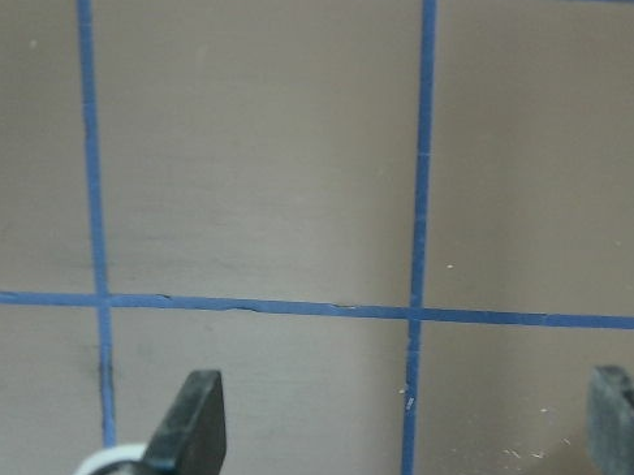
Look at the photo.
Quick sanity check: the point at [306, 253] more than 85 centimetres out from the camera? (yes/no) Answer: No.
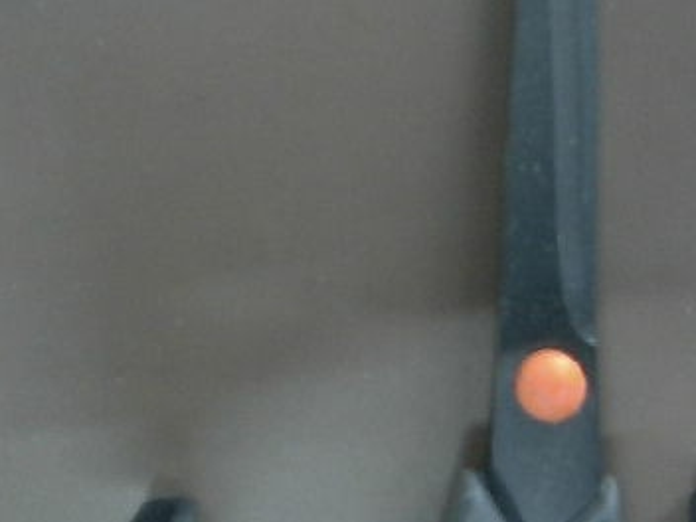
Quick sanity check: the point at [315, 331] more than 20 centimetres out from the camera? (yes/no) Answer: No.
